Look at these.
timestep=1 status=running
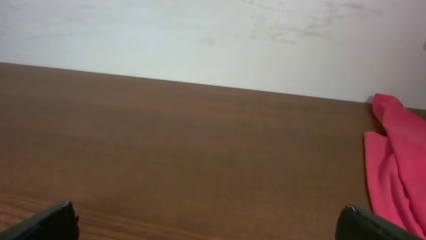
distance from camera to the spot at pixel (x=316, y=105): 589 millimetres
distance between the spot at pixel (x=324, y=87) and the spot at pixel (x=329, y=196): 311 millimetres
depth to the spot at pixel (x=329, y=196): 362 millimetres
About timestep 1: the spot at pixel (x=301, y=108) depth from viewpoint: 571 millimetres
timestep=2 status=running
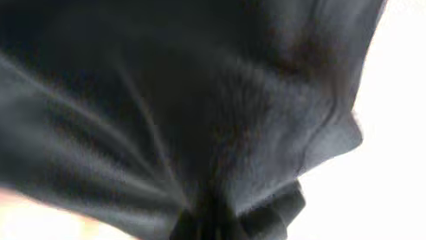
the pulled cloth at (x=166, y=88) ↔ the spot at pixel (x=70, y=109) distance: 79 millimetres
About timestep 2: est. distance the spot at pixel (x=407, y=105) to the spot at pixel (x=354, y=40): 70 millimetres
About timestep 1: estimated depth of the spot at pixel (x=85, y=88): 587 millimetres
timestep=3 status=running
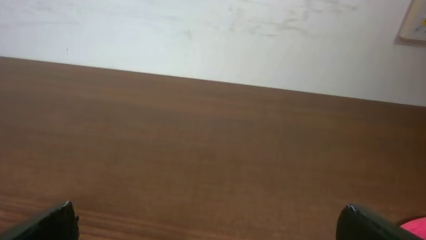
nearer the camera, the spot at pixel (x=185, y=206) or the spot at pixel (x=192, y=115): the spot at pixel (x=185, y=206)
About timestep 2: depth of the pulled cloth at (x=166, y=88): 189 millimetres
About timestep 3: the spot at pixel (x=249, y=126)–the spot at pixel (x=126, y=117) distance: 210 millimetres
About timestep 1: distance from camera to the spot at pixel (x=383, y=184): 387 millimetres
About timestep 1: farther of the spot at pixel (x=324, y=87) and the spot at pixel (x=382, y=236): the spot at pixel (x=324, y=87)
